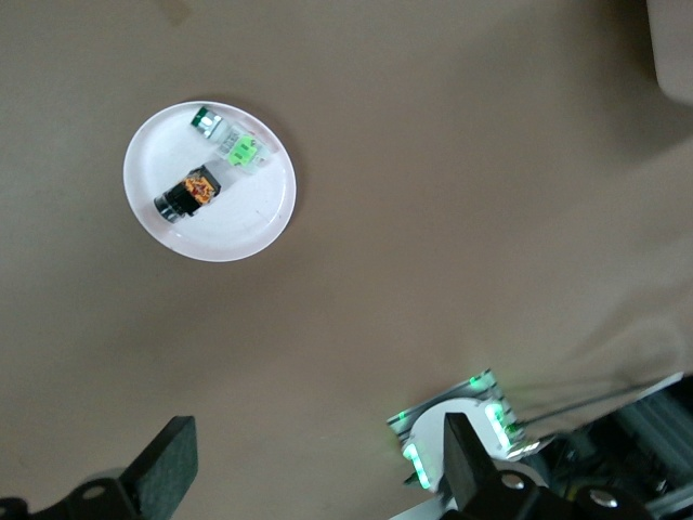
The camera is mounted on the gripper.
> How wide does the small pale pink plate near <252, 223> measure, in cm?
18.6 centimeters
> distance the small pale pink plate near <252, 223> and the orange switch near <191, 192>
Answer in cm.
8.4 centimeters
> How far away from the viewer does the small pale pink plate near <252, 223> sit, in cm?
51.2 centimeters
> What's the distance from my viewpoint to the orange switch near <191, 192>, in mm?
454 millimeters
